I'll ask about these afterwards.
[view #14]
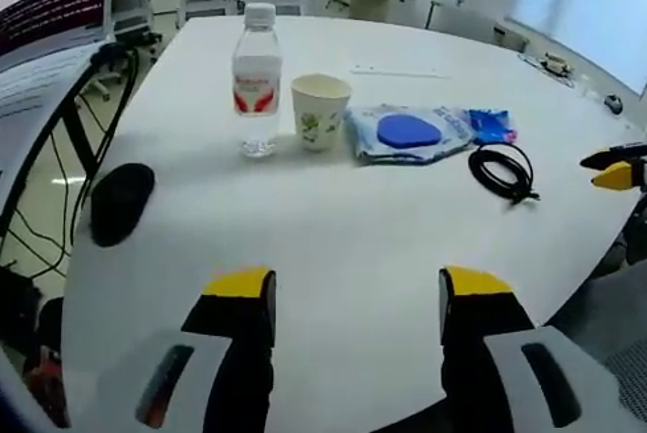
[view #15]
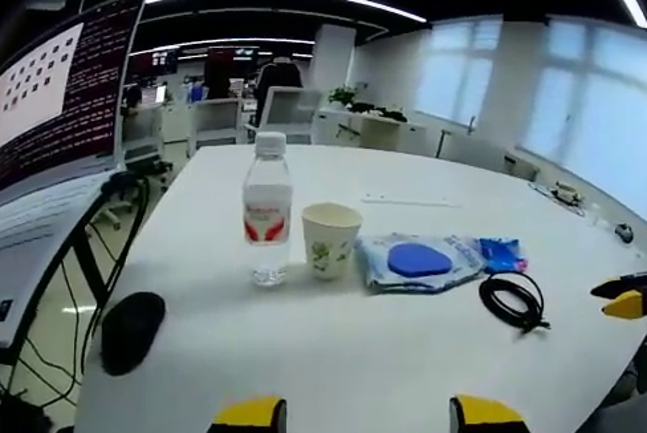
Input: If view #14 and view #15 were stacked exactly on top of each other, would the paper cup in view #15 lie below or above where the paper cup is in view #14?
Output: Below.
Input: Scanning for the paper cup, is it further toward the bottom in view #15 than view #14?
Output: Yes.
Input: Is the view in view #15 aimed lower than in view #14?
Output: No.
